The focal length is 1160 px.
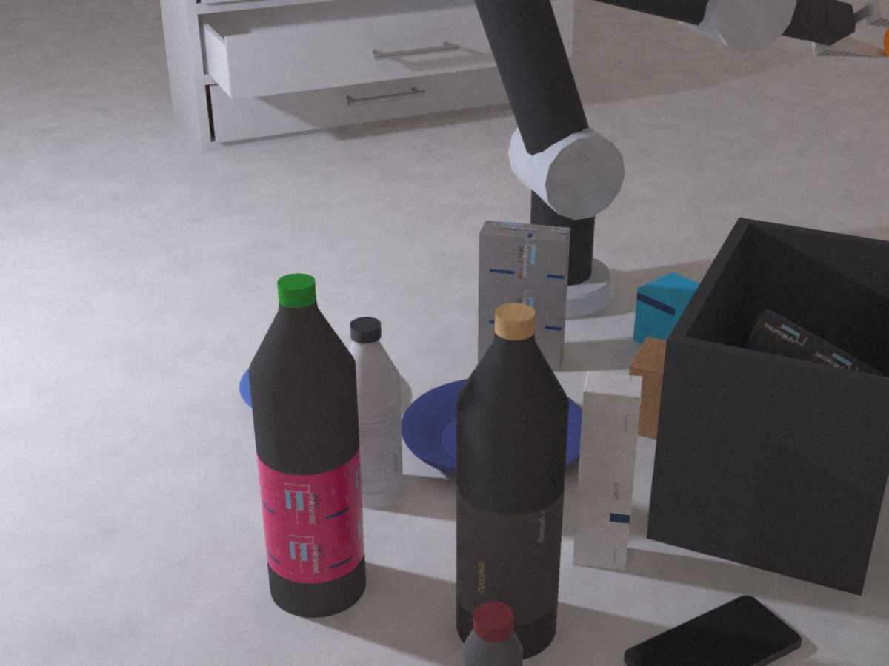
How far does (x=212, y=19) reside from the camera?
2.067m

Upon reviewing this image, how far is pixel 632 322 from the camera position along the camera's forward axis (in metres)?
1.513

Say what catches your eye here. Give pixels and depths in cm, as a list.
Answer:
- bottle [511, 482]: 89.4 cm
- phone [720, 638]: 99.4 cm

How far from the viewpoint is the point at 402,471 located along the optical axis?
46.65 inches

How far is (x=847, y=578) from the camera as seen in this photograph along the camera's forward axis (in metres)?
1.050

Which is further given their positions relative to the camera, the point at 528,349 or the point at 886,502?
the point at 886,502

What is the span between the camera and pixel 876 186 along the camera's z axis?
6.311 ft

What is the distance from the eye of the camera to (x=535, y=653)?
988 mm

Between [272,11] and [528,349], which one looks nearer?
[528,349]

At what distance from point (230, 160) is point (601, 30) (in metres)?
1.166

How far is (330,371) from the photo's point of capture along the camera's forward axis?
927 millimetres

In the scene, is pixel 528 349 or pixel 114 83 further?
pixel 114 83

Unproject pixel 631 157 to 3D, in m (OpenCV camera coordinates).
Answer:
(0.329, -0.309, 2.047)

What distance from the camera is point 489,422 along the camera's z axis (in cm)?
87.5

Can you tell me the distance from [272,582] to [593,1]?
239.0 cm

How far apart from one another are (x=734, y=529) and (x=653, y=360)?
0.781 feet

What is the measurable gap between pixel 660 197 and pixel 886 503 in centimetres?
81.8

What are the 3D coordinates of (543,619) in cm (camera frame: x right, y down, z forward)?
(8.3, 24.0, 97.5)
